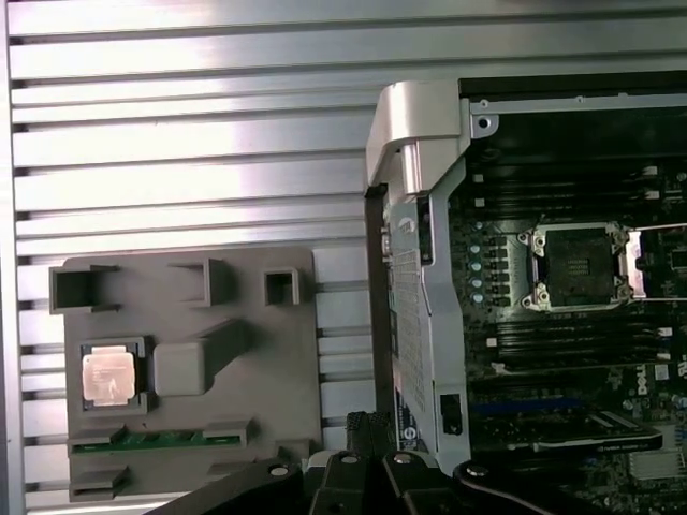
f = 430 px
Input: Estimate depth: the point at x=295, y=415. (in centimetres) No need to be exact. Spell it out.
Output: thirty-seven centimetres
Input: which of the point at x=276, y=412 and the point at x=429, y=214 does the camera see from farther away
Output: the point at x=276, y=412
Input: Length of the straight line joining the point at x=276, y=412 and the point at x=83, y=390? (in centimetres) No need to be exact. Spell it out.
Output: sixteen centimetres
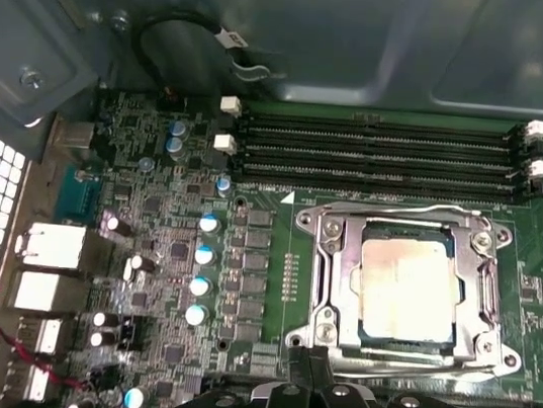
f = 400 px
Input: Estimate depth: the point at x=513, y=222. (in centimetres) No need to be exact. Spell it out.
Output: nineteen centimetres
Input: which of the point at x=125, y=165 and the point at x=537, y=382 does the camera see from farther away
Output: the point at x=125, y=165
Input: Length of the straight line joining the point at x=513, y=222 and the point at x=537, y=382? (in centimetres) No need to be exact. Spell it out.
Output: seven centimetres
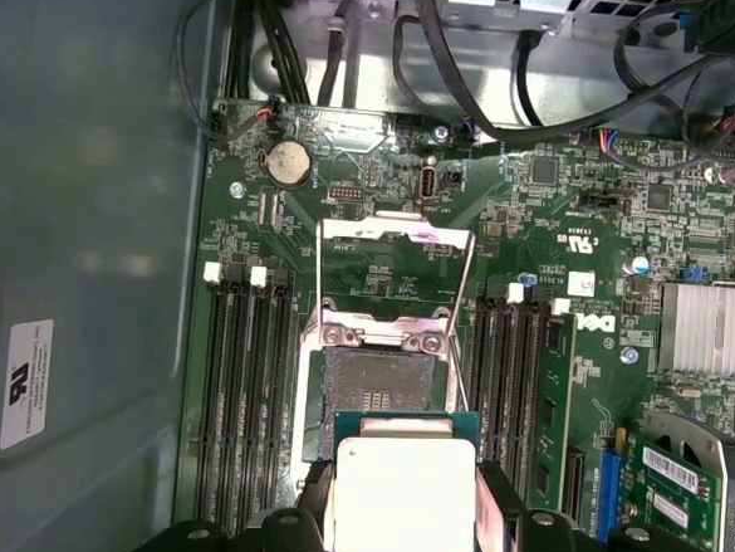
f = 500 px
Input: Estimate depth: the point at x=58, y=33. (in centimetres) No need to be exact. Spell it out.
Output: thirteen centimetres
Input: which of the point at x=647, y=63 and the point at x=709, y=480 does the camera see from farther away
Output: the point at x=647, y=63
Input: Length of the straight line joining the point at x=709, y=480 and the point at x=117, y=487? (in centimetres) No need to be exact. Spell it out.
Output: twenty-one centimetres
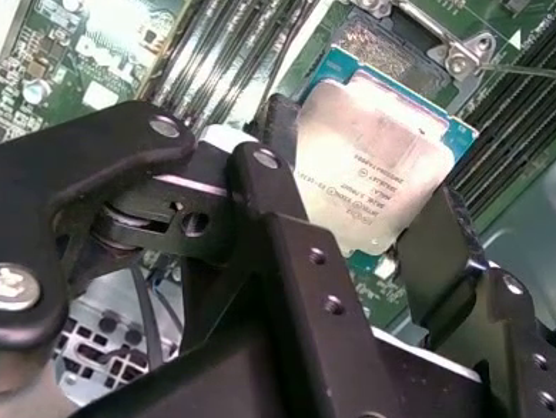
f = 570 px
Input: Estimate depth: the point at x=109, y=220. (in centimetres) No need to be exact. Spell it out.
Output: ten centimetres
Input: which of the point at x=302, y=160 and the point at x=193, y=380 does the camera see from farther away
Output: the point at x=302, y=160
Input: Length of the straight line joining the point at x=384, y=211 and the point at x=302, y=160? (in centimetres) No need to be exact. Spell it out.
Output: three centimetres
